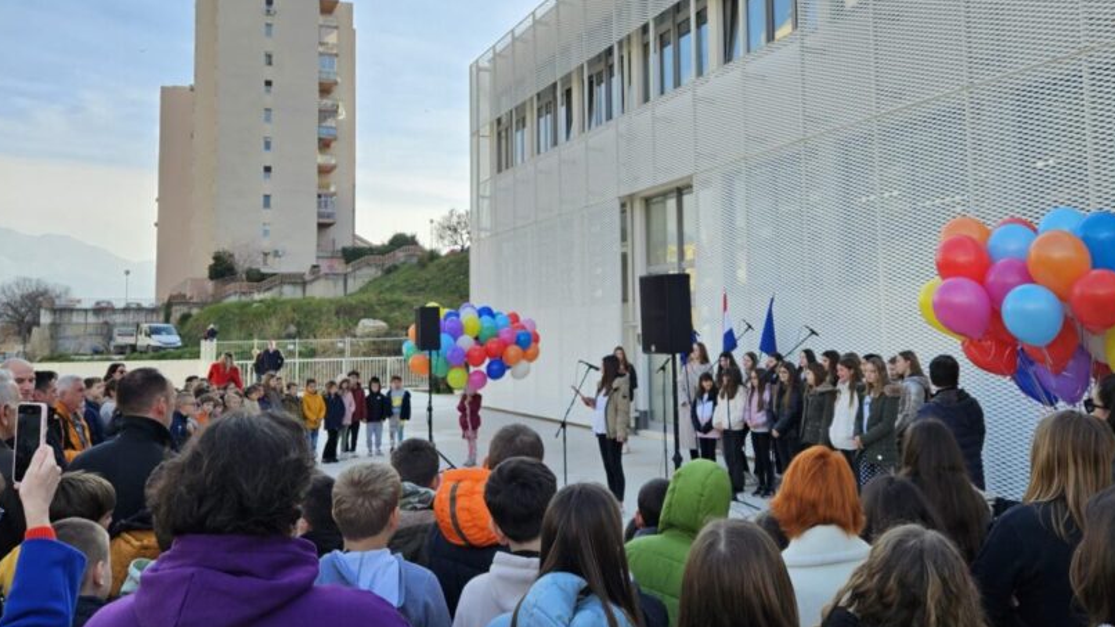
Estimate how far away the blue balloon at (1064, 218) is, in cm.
715.2
